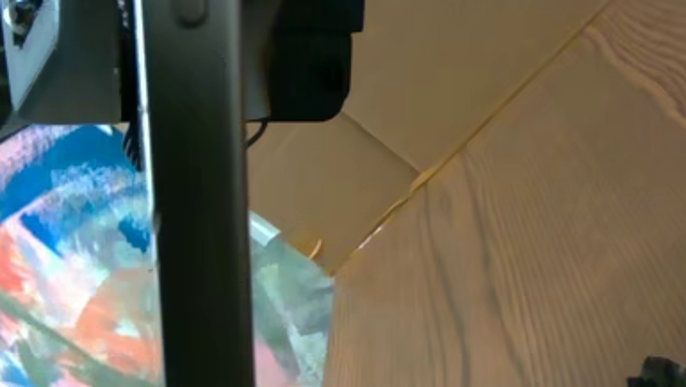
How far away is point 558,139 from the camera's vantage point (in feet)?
1.855

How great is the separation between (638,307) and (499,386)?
0.114 meters

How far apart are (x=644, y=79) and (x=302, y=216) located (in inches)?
18.71

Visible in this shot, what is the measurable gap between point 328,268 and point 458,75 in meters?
0.344

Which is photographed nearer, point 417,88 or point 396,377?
point 396,377

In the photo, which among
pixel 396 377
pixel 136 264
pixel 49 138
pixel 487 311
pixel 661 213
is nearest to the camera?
pixel 661 213

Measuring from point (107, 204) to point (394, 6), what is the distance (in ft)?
1.704

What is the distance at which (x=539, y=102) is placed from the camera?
0.653 metres

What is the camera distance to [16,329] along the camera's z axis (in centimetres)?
101.0

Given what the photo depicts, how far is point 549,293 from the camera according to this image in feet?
1.445

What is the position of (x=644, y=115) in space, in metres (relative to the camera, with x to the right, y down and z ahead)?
(0.244, -0.063, 0.480)

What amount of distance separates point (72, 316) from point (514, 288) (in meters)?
0.807

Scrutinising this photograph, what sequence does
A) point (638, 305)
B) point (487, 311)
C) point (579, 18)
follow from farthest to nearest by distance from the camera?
point (579, 18), point (487, 311), point (638, 305)

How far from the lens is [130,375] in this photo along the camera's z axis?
1.041 metres

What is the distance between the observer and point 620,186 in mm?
449

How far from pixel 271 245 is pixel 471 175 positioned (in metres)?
0.338

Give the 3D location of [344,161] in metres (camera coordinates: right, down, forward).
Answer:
(0.001, -0.043, 0.784)

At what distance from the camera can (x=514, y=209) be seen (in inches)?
21.91

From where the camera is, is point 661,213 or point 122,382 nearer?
point 661,213

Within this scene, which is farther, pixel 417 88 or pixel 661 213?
pixel 417 88

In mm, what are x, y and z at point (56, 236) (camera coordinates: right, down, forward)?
(-462, 69, 908)

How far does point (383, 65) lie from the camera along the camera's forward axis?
0.710 m

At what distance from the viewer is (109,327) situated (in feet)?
3.242
